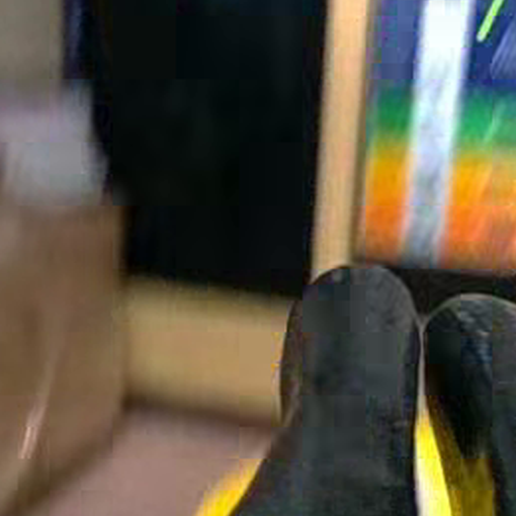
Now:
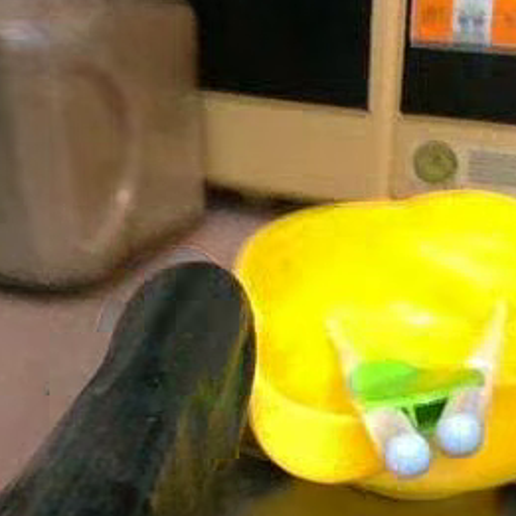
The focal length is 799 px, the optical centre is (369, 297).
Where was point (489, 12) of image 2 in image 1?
[440, 224]
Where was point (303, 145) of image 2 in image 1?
[236, 351]
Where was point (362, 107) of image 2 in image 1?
hidden
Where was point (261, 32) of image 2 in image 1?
[193, 233]
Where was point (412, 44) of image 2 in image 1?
[359, 251]
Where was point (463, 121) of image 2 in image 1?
hidden
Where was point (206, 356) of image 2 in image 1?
on the gripper
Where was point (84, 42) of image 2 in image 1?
out of view
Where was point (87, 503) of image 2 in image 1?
on the gripper
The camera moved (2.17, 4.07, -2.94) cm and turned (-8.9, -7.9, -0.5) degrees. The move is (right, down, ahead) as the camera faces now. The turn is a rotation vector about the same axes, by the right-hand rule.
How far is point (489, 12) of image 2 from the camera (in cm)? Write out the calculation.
Same point in image 1: (440, 224)
Lens distortion: small
Corrected for the turn = (440, 224) rotated by (8.9, 7.9, 0.5) degrees = (558, 94)
Parallax in y = 94 - 12 = 82 px
Pixels from centre = 94 - 297 = -203 px
Depth = (focal length * move down - pixels from centre * move ahead) / parallax = (799 * 4.07 - (-203) * (-2.94)) / 82 = (3251.93 - 596.82) / 82 = 2655.11 / 82 = 32.4 cm
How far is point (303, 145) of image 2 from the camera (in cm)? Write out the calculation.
Same point in image 1: (236, 351)
Lens distortion: small
Corrected for the turn = (236, 351) rotated by (8.9, 7.9, 0.5) degrees = (348, 226)
Parallax in y = 226 - 145 = 81 px
Pixels from centre = 226 - 297 = -71 px
Depth = (focal length * move down - pixels from centre * move ahead) / parallax = (799 * 4.07 - (-71) * (-2.94)) / 81 = (3251.93 - 208.74) / 81 = 3043.19 / 81 = 37.6 cm
